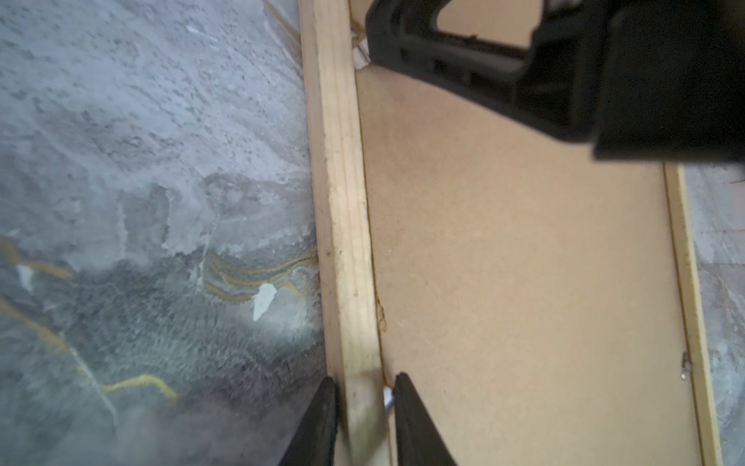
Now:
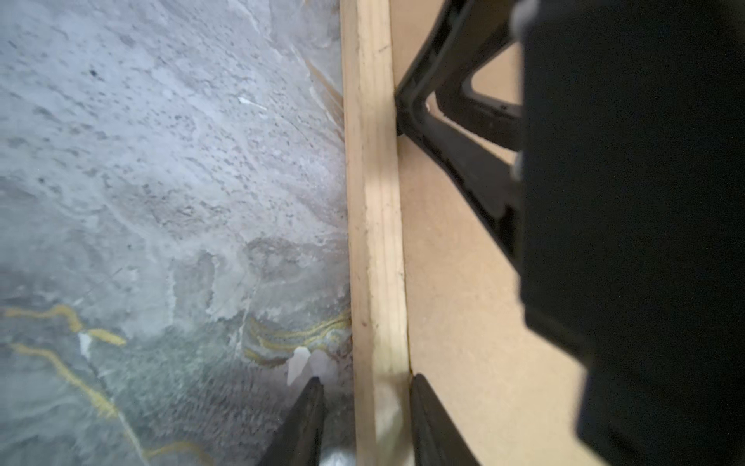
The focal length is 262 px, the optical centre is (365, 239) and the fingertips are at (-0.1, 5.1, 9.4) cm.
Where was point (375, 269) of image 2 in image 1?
[336, 196]
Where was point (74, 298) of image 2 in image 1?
[9, 229]
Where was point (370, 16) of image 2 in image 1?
out of view
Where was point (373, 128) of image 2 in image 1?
[329, 55]
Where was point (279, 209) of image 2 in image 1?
[237, 145]
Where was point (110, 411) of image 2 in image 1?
[60, 345]
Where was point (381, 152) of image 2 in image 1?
[339, 80]
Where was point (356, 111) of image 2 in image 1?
[311, 39]
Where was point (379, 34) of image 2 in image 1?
out of view
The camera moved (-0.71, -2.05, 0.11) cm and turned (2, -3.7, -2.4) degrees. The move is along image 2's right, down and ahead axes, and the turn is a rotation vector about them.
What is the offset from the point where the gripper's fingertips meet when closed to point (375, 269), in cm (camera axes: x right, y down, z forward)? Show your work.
In image 1: (336, 196)
Lens distortion: small
Corrected for the turn = (336, 196) rotated by (-2, 3.7, 2.4) degrees = (355, 205)
Disparity in y = 205 - 269 = -64 px
Pixels from centre = 205 - 239 = -34 px
Depth = (focal length · move down - pixels from centre · move ahead) / disparity = (262 · (-2.05) - (-34) · 0.11) / (-64) = (-537.1 - (-3.74)) / (-64) = -533.36 / (-64) = 8.3 cm
Right of the camera = (x - centre x) · depth / focal length = (375 - 365) · 8.3 / 262 = 0.3 cm
Down from the camera = (y - centre y) · depth / focal length = (269 - 239) · 8.3 / 262 = 1.0 cm
Offset = (right, down, depth) - fingertips = (0.3, 1.0, 8.3) - (-0.1, 5.1, 9.4) = (0.4, -4.1, -1.1) cm
Would the fingertips close on that exact spot? no
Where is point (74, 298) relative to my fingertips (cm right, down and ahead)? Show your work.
In image 1: (9, 229)
Lens distortion: small
Corrected for the turn = (9, 229) rotated by (-2, 3.7, 2.4) degrees = (54, 225)
Disparity in y = 225 - 298 = -73 px
Pixels from centre = 225 - 239 = -14 px
Depth = (focal length · move down - pixels from centre · move ahead) / disparity = (262 · (-2.05) - (-14) · 0.11) / (-73) = (-537.1 - (-1.54)) / (-73) = -535.56 / (-73) = 7.3 cm
Right of the camera ≈ -8.2 cm
Down from the camera ≈ 1.5 cm
Offset = (right, down, depth) - fingertips = (-8.2, 1.5, 7.3) - (-0.1, 5.1, 9.4) = (-8.1, -3.6, -2.1) cm
Would the fingertips close on that exact spot? no
